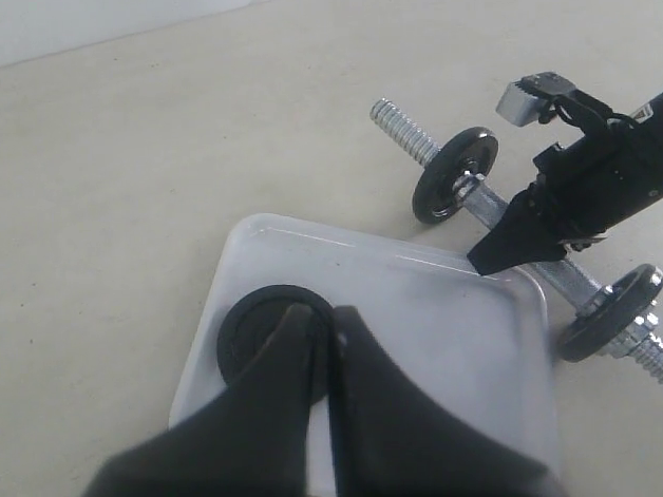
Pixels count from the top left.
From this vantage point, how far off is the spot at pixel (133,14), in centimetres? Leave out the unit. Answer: 50.7
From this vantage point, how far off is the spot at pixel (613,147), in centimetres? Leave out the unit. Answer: 30.9
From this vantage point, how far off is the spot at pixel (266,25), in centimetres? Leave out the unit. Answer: 58.0
